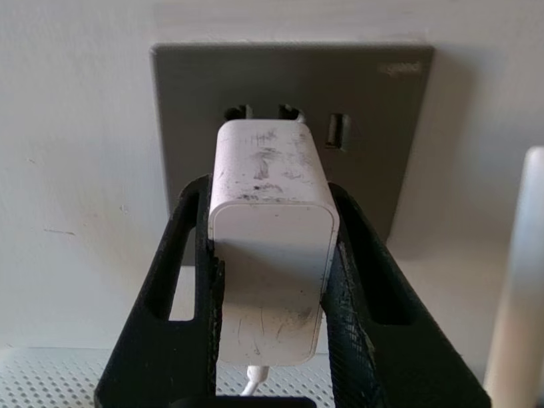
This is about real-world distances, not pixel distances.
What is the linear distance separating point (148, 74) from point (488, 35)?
0.368 ft

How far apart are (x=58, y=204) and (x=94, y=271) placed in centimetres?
3.6

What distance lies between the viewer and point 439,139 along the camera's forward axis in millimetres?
163

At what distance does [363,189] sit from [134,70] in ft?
0.30

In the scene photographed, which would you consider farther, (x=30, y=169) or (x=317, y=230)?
(x=30, y=169)

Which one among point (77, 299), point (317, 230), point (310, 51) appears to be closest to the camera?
point (317, 230)

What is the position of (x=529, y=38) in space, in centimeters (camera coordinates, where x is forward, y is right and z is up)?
(14.8, 8.2, 5.3)

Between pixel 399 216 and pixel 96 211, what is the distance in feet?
0.41

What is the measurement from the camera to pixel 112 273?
7.44 inches

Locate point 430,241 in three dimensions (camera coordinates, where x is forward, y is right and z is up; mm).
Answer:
(186, 65, -16)

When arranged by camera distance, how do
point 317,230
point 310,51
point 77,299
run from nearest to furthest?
1. point 317,230
2. point 310,51
3. point 77,299

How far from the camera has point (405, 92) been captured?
148 mm

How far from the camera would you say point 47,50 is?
0.14m

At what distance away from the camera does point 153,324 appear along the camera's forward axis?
7.6 cm

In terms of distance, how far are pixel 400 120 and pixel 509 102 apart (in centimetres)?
3.9

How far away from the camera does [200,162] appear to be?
156 millimetres

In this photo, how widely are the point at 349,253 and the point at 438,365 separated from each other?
3.1 centimetres

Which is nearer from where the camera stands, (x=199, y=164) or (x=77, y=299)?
(x=199, y=164)

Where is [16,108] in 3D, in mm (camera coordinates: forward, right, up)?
(150, -94, 36)

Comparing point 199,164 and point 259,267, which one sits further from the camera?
point 199,164

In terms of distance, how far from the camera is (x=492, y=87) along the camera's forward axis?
15.5 centimetres

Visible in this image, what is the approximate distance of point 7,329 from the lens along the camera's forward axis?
0.20m

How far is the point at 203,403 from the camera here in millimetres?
60
